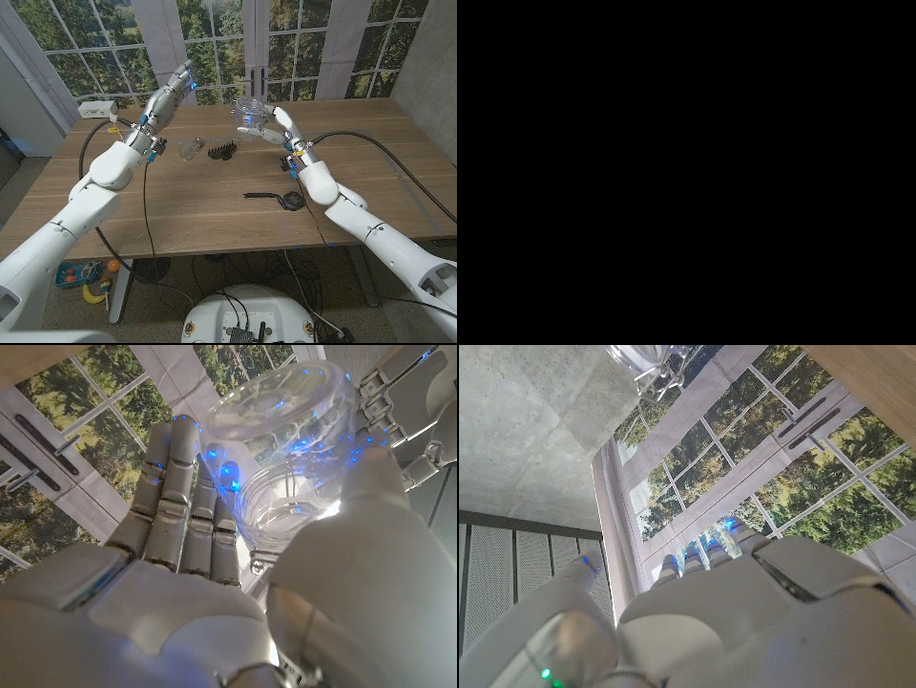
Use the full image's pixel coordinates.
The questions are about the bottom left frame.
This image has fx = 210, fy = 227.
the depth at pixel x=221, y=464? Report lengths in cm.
Roughly 11.2 cm.

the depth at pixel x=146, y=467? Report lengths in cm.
Roughly 11.0 cm.

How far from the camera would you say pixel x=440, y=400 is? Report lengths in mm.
Roughly 225 mm.

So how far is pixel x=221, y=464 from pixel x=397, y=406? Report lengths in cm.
Roughly 24.6 cm.

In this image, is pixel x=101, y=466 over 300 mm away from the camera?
Yep.

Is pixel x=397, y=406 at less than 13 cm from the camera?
Nope.

